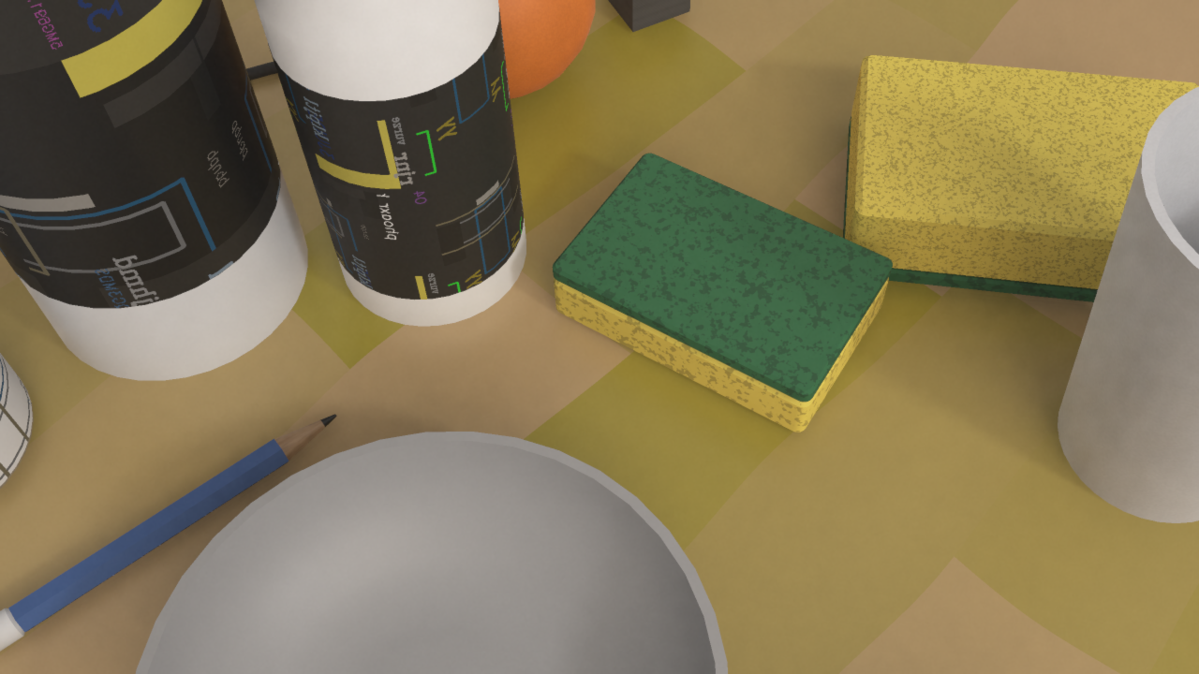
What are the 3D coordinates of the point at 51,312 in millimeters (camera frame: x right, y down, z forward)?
(-170, -8, 375)

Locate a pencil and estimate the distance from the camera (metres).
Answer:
(152, 533), 0.353 metres

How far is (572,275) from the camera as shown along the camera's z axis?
15.09 inches

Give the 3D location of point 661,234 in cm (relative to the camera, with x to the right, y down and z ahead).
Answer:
(2.0, -3.3, 39.2)

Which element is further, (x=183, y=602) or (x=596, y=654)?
(x=596, y=654)

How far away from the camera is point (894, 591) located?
13.64 inches

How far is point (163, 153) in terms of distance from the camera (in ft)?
1.063

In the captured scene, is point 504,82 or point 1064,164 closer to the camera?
point 504,82

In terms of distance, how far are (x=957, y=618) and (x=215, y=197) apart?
0.243 m

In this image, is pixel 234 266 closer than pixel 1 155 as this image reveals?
No

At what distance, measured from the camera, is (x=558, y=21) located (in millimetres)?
420

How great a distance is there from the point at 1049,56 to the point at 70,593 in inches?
15.47

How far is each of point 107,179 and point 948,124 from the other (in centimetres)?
26.1

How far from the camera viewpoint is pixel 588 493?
1.089ft

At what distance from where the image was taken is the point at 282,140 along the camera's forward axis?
0.454m

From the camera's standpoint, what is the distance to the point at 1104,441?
0.341 metres

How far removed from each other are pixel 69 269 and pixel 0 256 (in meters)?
0.100

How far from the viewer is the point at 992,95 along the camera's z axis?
41.0cm
